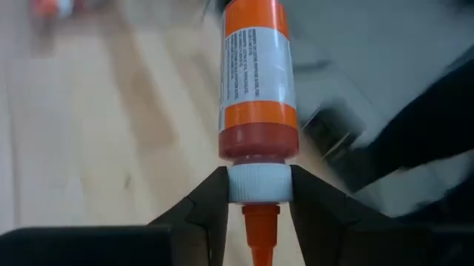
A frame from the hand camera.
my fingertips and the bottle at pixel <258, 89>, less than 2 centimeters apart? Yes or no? no
